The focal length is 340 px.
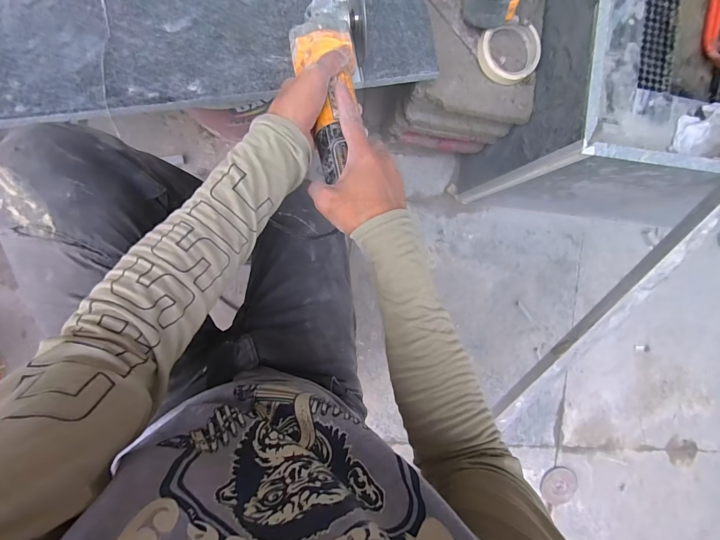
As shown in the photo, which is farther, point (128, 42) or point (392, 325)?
point (128, 42)

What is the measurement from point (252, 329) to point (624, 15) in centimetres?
72.4

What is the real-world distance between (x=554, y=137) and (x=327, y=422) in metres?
0.501

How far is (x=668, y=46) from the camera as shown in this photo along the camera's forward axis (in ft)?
3.600

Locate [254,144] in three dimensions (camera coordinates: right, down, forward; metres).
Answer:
(-0.102, -0.121, 0.332)

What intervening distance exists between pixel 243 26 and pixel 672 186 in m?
0.696

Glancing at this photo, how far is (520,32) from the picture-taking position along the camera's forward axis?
0.551 meters

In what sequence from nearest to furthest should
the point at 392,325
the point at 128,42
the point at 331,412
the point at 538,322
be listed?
the point at 331,412 < the point at 392,325 < the point at 128,42 < the point at 538,322

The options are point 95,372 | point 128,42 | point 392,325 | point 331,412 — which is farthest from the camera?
point 128,42

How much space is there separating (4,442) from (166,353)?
0.121m

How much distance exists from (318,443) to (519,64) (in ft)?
2.031

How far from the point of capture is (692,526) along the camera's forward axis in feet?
3.273

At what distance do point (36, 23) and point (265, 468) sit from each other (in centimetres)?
58.8

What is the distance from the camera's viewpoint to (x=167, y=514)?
0.190 m

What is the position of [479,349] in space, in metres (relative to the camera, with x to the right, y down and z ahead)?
(0.307, 0.203, 0.878)

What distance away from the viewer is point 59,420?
198mm

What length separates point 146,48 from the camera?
0.442m

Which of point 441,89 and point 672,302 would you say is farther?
point 672,302

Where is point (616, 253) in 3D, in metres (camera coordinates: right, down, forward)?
(0.698, -0.044, 0.932)

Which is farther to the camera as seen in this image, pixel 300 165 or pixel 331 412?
pixel 300 165

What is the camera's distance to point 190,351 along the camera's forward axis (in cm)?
41.5

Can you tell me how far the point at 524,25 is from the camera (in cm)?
53.4

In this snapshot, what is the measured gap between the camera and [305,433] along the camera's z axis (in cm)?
31.3
